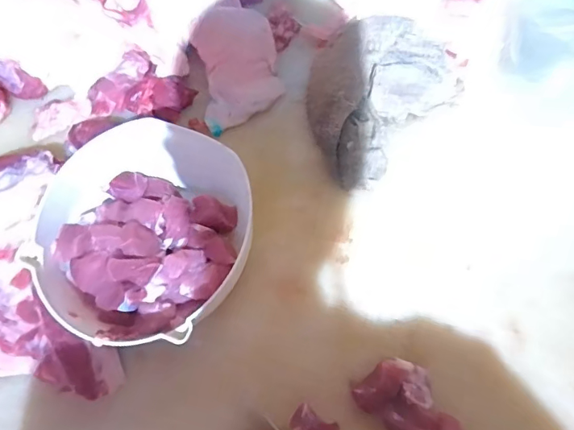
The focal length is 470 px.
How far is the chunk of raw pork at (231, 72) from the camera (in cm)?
59.9
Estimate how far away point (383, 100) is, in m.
0.536
